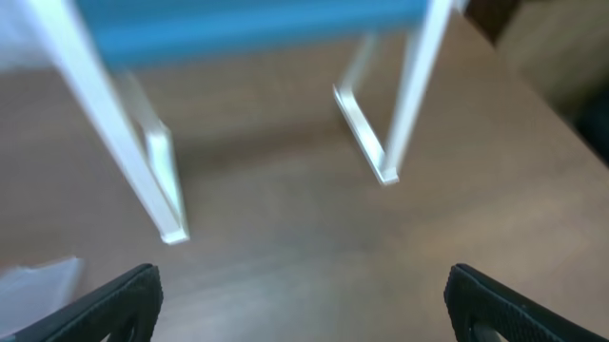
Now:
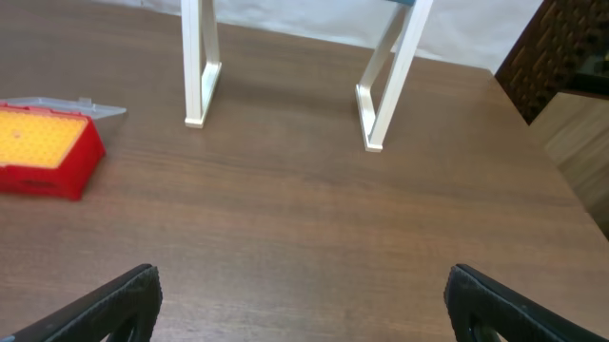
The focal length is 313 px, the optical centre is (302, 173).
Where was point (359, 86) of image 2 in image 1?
[339, 93]
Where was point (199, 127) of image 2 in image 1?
[184, 240]
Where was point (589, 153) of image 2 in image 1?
[551, 53]
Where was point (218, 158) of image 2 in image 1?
[225, 272]
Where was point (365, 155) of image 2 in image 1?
[381, 189]
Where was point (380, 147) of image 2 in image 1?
[396, 177]
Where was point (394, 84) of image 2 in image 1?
[406, 116]
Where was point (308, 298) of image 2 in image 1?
out of view
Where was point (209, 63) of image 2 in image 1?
[151, 135]
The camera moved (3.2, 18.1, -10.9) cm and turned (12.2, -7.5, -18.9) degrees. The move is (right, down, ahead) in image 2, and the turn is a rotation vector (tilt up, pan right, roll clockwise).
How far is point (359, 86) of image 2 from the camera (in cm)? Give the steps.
In image 1: (339, 93)
Lens distortion: small
Corrected for the turn = (339, 93) rotated by (-12.2, 7.5, 18.9) degrees = (393, 182)
Parallax in y = 182 − 86 = 96 px
Pixels from centre = 182 − 173 = 9 px
Depth = (focal length × move down − pixels from centre × move ahead) / parallax = (313 × 18.1 − 9 × (-10.9)) / 96 = (5665.3 − (-98.1)) / 96 = 5763.4 / 96 = 60.0 cm
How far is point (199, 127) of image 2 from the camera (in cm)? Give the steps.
In image 1: (184, 240)
Lens distortion: small
Corrected for the turn = (184, 240) rotated by (-12.2, 7.5, 18.9) degrees = (197, 271)
Parallax in y = 271 − 127 = 144 px
Pixels from centre = 271 − 173 = 98 px
Depth = (focal length × move down − pixels from centre × move ahead) / parallax = (313 × 18.1 − 98 × (-10.9)) / 144 = (5665.3 − (-1068.2)) / 144 = 6733.5 / 144 = 46.8 cm
